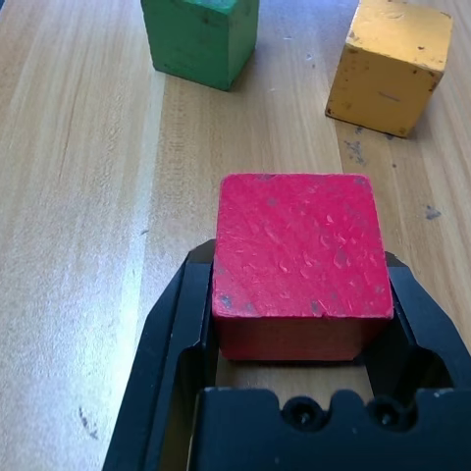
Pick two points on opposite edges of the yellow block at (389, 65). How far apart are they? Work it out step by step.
Real size ≈ 4.0 cm
Edges: (342, 51), (440, 80)
Apparent size = √((440 − 342)² + (80 − 51)²) = 102 px
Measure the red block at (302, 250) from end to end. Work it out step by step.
Real size ≈ 5.3 cm
Edges: (302, 359), (303, 174)
Apparent size = √((303 − 302)² + (359 − 174)²) = 185 px
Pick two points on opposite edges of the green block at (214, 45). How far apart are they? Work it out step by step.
Real size ≈ 5.1 cm
Edges: (150, 45), (254, 45)
Apparent size = 254 − 150 = 104 px
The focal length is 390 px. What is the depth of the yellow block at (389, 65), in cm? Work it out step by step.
Distance from the camera = focal length × real size ÷ apparent size = 390 × 4.0 ÷ 102 = 15.3 cm
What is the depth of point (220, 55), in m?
0.17
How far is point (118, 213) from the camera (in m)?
0.15
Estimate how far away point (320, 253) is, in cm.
9.4
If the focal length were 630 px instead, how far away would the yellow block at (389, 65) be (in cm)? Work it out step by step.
Distance from the camera = focal length × real size ÷ apparent size = 630 × 4.0 ÷ 102 = 24.7 cm
